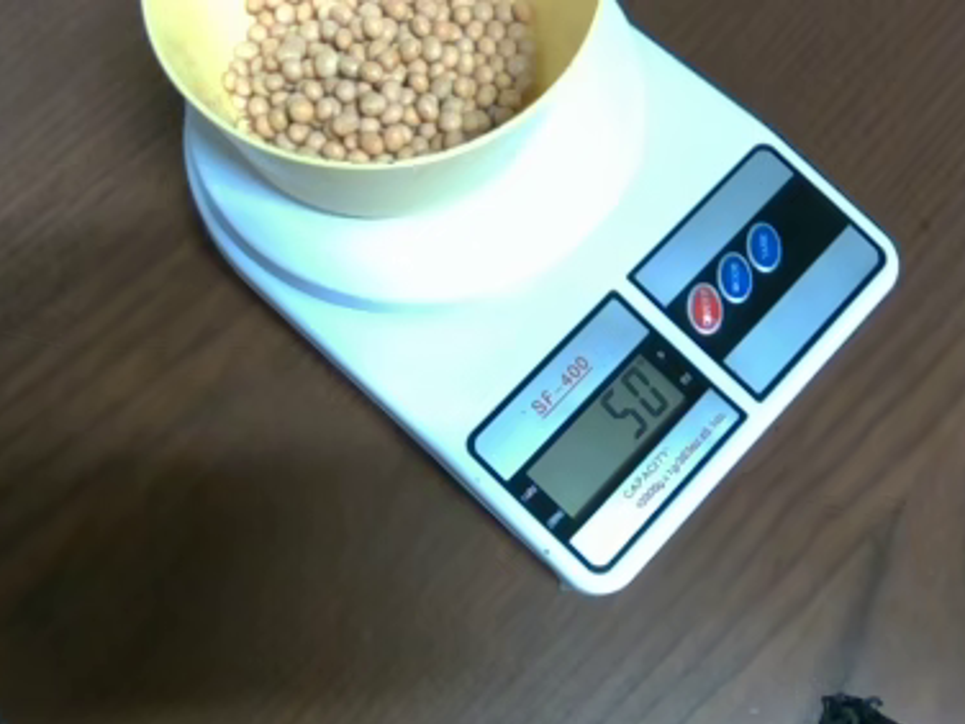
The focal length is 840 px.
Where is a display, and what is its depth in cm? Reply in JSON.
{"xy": [627, 414], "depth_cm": 24.7}
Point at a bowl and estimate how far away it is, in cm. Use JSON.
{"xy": [422, 178], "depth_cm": 20.5}
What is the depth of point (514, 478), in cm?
24.0
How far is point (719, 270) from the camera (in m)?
0.260
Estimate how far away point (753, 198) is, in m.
0.266
